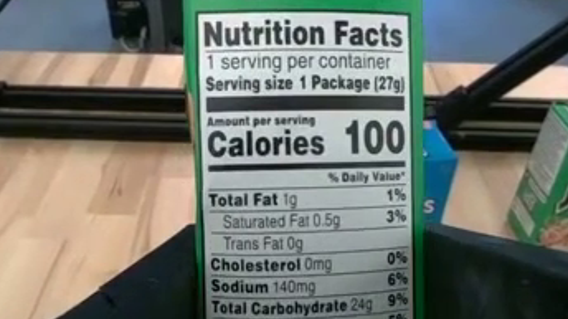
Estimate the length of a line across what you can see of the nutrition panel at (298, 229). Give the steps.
True span ≈ 3.6 cm
Edges: (202, 229), (411, 229)
Apparent span = 411 - 202 = 209 px
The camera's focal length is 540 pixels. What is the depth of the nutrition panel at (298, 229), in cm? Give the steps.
Depth = focal length * true span / apparent span = 540 * 3.6 / 209 = 9.3 cm
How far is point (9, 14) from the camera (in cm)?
284.9
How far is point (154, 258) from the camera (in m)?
0.09
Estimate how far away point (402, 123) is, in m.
0.09
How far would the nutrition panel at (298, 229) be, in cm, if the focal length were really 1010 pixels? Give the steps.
Depth = focal length * true span / apparent span = 1010 * 3.6 / 209 = 17.4 cm
